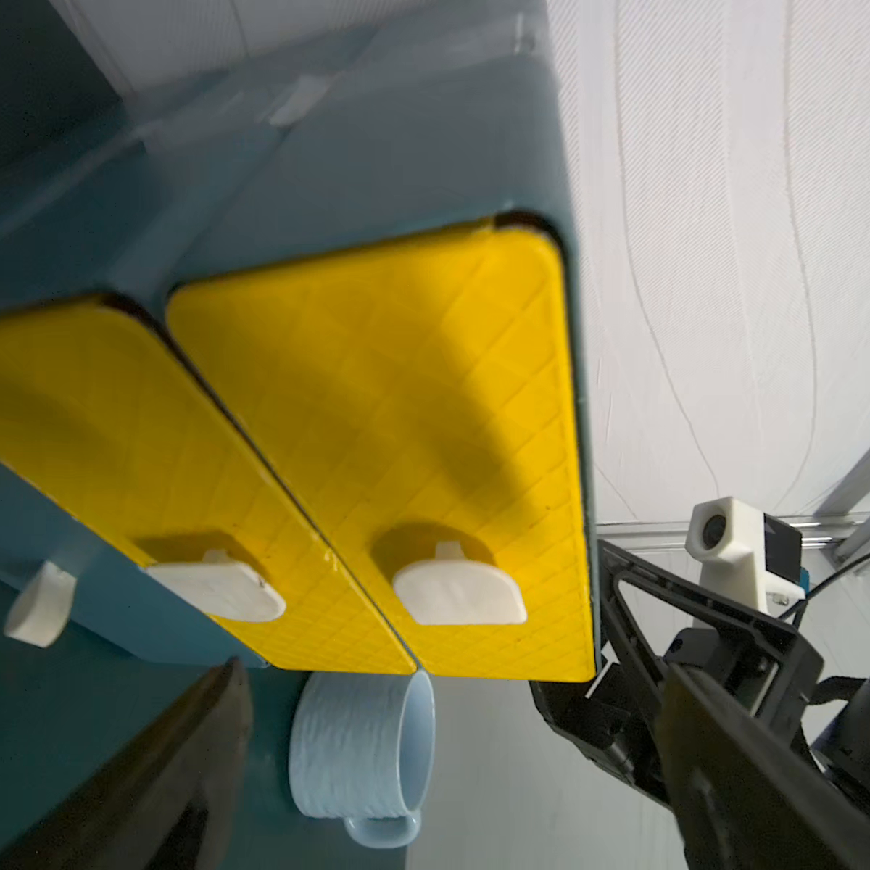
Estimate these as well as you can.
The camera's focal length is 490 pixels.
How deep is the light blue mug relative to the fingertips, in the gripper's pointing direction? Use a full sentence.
The light blue mug lies ahead of the gripper tips, along the gripper axis, by 14.6 cm.

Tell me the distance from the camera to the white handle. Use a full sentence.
The white handle is at a depth of 12.7 cm.

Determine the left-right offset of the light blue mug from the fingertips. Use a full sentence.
To line the gripper up with the light blue mug, it needs to move 6.5 cm left.

